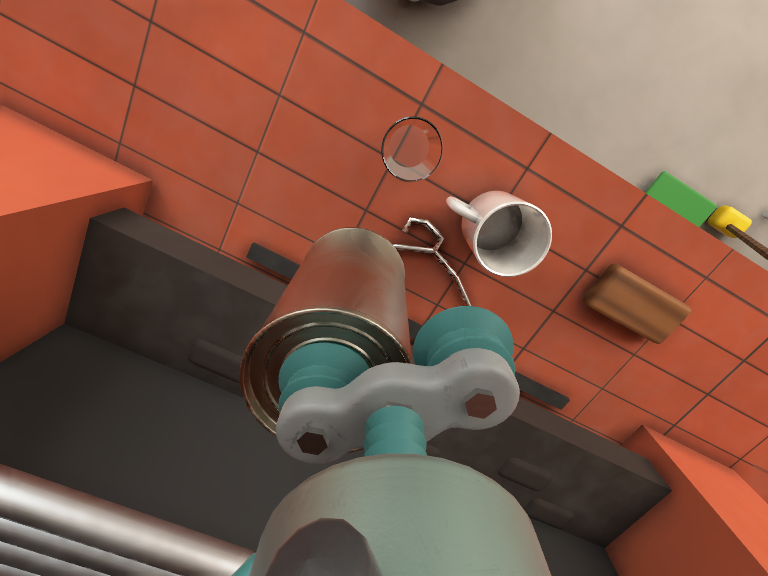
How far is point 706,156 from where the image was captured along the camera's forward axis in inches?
52.14

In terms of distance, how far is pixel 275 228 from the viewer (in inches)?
21.29

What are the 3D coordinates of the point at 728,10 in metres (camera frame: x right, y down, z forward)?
(1.038, -0.836, 1.163)

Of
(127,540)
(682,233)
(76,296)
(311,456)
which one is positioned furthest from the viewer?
(682,233)

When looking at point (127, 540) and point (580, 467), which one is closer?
point (127, 540)

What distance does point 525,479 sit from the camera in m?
0.565

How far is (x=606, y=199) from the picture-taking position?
520mm

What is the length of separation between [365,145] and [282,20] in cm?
16.4

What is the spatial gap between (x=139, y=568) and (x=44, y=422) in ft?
0.743

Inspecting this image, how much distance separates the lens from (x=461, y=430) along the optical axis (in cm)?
53.7

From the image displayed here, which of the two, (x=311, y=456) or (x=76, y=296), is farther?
(x=76, y=296)

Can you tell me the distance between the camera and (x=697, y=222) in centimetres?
136.3

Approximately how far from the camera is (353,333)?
13.0 cm

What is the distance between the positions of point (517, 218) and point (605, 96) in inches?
41.41

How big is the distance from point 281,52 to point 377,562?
0.531 meters

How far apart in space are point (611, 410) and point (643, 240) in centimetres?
30.0

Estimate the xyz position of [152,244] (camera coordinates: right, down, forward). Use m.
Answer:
(-0.266, -0.050, 0.443)

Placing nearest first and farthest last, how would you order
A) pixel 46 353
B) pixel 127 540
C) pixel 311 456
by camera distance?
pixel 311 456 → pixel 127 540 → pixel 46 353

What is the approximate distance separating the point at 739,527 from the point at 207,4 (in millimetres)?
933

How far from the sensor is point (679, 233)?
537mm

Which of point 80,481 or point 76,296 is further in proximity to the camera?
point 76,296

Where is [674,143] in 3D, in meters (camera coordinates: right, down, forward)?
(0.986, -0.491, 1.309)

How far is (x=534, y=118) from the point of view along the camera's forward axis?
50.57 inches
